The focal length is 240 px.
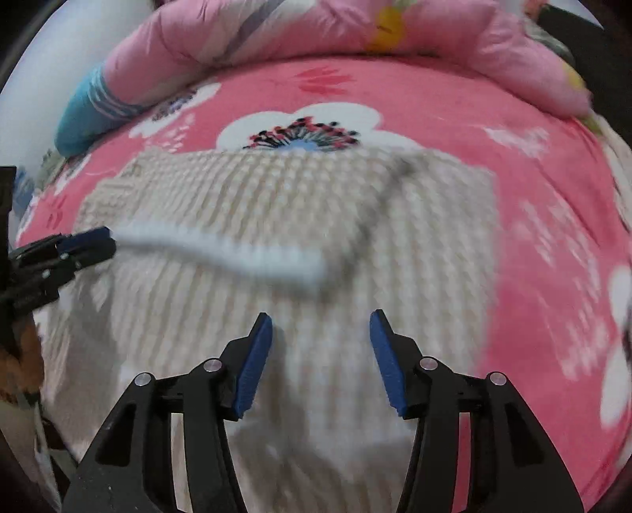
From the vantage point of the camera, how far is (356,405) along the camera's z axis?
94 millimetres

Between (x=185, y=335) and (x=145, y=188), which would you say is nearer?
(x=185, y=335)

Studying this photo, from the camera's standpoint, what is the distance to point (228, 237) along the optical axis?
13.7 centimetres

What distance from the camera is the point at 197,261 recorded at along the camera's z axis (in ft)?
0.446

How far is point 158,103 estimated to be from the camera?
38.8 centimetres

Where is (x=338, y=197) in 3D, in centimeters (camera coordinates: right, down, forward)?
(0.9, -3.7, 14.3)

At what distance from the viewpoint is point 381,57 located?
0.320m

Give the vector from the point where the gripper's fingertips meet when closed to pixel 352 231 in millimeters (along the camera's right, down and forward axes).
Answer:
(15, -51, 1)

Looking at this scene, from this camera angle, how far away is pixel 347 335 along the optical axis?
11.0 centimetres

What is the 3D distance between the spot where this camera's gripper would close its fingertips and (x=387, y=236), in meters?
0.060

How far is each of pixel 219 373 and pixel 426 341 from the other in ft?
0.294

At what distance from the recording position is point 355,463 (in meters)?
0.080

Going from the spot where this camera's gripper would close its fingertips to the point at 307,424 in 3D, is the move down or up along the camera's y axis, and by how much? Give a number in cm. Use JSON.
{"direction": "down", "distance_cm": 3.7}

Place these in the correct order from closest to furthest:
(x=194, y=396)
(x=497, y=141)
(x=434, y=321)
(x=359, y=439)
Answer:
(x=194, y=396) → (x=359, y=439) → (x=434, y=321) → (x=497, y=141)

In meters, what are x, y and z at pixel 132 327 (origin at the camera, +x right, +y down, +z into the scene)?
(-0.123, 0.044, 0.118)

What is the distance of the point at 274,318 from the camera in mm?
117

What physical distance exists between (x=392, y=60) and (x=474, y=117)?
0.213 m

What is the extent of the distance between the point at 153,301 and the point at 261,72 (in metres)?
0.412

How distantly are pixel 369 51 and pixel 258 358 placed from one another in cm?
50.9

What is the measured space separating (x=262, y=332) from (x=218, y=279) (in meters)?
0.051

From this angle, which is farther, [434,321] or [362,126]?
[362,126]

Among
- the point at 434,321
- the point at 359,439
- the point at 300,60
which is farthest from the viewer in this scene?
the point at 300,60

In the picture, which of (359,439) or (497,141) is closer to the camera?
(359,439)

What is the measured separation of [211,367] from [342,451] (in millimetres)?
68

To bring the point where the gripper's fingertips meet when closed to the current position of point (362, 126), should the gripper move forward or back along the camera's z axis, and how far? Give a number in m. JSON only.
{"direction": "forward", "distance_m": 0.078}

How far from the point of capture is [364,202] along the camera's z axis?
0.455ft

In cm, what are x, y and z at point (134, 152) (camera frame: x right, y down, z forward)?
(-29.8, -16.8, 27.3)
